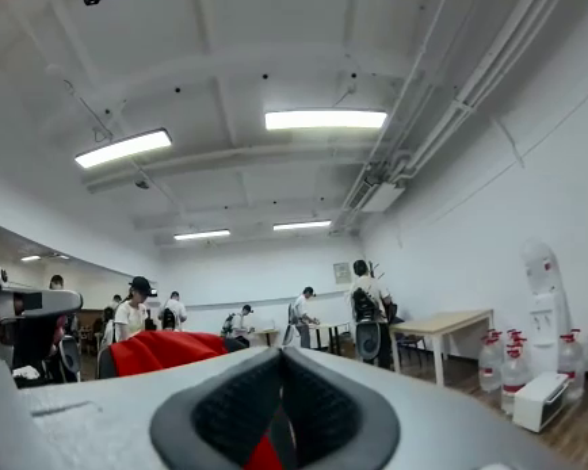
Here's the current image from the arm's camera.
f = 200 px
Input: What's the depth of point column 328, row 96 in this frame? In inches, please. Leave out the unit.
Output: 99.4
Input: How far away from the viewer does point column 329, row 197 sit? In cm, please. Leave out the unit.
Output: 473.2
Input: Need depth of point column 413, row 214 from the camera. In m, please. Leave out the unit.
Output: 3.496
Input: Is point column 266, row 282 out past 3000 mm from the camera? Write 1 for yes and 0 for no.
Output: 1
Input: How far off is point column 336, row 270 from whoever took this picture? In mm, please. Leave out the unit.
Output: 5690
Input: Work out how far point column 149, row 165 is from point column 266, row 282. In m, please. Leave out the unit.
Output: 3.900
